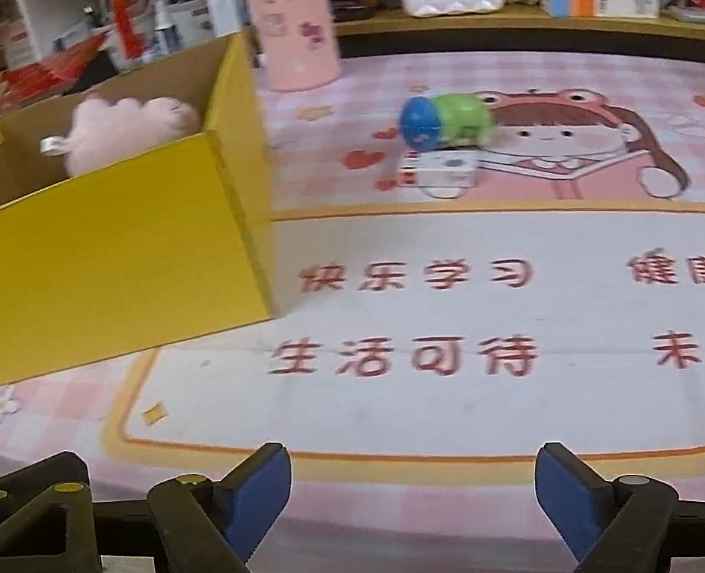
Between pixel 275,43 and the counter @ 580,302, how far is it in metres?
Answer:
About 0.444 m, straight-line.
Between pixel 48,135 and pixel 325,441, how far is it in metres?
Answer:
About 0.364 m, straight-line.
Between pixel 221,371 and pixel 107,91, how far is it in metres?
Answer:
About 0.270 m, straight-line.
